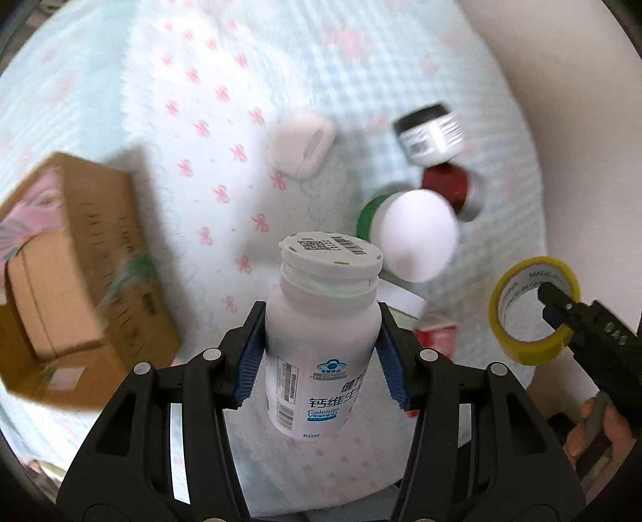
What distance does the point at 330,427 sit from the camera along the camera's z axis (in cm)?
10.6

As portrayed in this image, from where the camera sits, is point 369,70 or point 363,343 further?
point 369,70

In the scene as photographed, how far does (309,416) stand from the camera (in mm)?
100

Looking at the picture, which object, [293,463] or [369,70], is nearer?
[369,70]

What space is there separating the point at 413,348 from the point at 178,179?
0.576ft

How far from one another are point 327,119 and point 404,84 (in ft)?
0.282

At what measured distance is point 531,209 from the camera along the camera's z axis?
22.4 cm

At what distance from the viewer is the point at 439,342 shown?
7.03 inches

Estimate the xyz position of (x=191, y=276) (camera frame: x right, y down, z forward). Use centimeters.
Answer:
(-9.3, 1.7, 16.1)

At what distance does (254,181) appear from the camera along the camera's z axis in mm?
164

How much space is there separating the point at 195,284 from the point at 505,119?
0.368 metres

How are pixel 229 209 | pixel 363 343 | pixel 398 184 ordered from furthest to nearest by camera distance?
pixel 398 184 → pixel 229 209 → pixel 363 343

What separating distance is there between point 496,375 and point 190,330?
0.624 feet

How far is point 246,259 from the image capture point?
0.169 meters

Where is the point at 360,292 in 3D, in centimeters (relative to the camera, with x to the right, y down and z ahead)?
(1.4, 1.4, 8.5)

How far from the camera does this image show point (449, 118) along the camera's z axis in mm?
138

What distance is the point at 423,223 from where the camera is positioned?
0.144 meters

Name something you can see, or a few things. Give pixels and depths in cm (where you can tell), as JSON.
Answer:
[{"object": "black-lidded jar", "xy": [429, 132], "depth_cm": 13.8}, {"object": "white calcium vitamin bottle", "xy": [322, 340], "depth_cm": 8.4}, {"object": "white lid", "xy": [409, 235], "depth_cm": 14.5}, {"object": "open cardboard box", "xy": [68, 261]}, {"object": "wall", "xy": [561, 120]}, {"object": "blue checked bedspread", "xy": [201, 100], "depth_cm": 14.5}]
